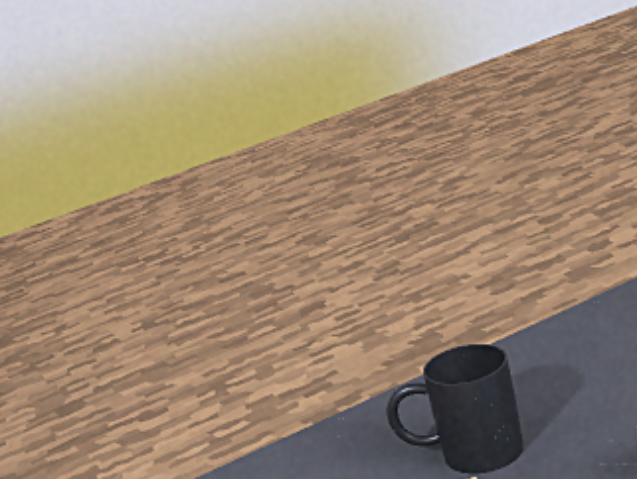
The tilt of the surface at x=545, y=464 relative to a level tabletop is 0 degrees.
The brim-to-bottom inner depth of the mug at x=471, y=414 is 85 millimetres.
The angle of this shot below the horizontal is 20 degrees.
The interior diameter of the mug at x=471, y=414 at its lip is 71 millimetres.
